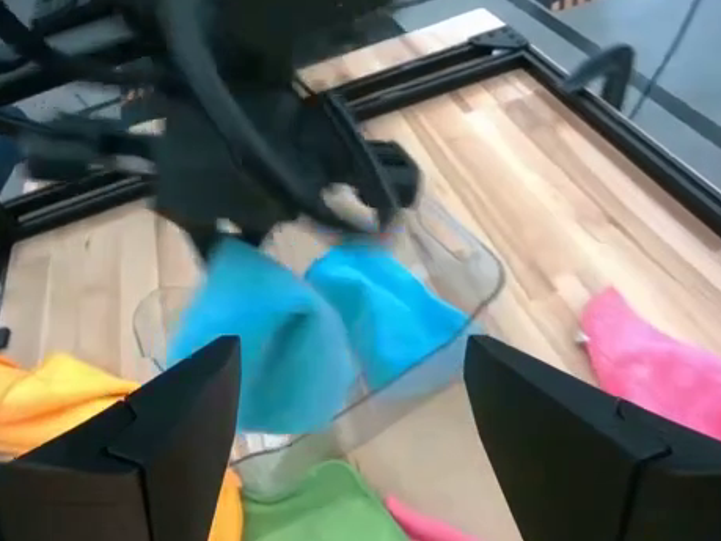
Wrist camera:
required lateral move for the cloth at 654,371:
right
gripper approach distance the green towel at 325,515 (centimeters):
17
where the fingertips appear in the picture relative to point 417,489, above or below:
above
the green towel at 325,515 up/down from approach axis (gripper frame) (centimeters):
down: 22
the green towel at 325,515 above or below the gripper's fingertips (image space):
below
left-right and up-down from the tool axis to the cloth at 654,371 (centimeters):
right: 25; down: 15
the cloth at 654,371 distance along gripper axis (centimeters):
23
